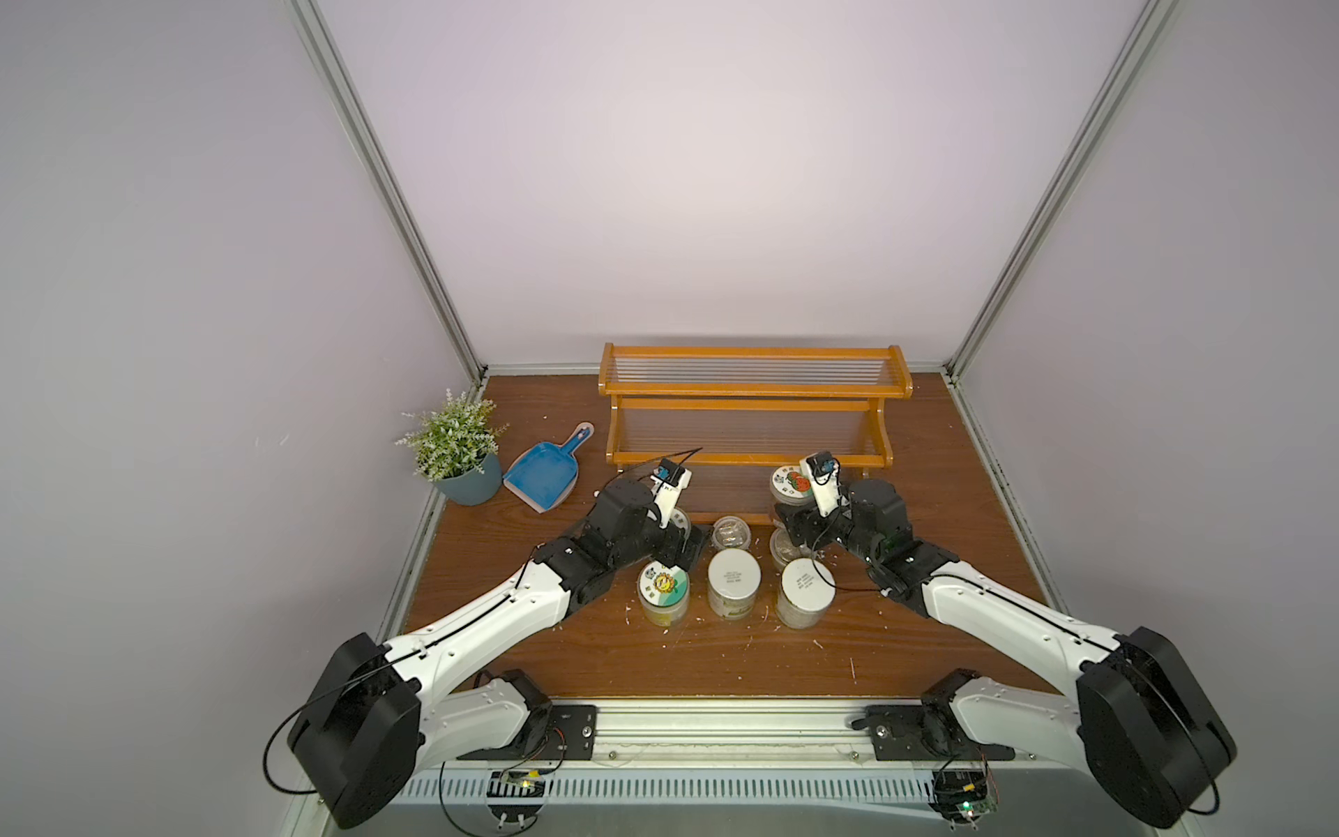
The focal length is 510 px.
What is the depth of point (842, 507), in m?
0.760
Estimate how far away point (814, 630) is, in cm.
84.1
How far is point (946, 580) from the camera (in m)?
0.581
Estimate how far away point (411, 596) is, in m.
0.915
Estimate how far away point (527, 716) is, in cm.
63.8
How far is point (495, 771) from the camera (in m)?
0.727
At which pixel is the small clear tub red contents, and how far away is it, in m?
(729, 531), 0.894 m
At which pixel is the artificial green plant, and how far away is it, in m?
(453, 439), 0.890 m
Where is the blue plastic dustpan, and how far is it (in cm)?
(543, 474), 104.8 cm
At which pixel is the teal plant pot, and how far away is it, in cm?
(478, 487), 91.5 cm
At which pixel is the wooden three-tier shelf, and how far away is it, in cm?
(721, 410), 97.4 cm
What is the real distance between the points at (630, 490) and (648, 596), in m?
0.242
